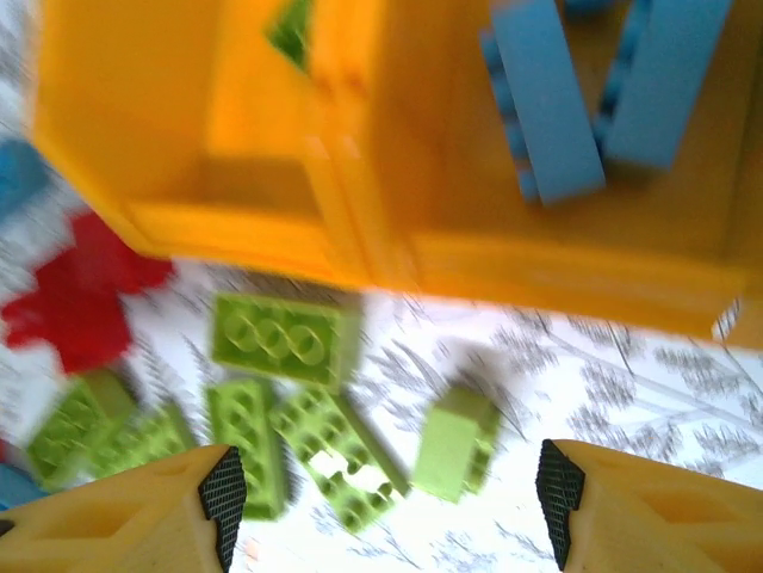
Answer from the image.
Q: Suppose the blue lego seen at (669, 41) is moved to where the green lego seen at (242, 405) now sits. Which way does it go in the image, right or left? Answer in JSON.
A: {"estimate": "left"}
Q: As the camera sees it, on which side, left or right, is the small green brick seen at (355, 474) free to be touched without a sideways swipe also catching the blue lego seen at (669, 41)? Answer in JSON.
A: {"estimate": "left"}
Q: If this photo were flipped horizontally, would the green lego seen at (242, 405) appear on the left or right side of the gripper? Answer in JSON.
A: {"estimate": "right"}
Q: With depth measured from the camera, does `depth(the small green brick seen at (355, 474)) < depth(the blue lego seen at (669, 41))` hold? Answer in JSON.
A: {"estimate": "no"}
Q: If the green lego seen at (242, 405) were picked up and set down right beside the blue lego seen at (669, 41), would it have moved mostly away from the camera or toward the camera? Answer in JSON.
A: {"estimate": "toward the camera"}
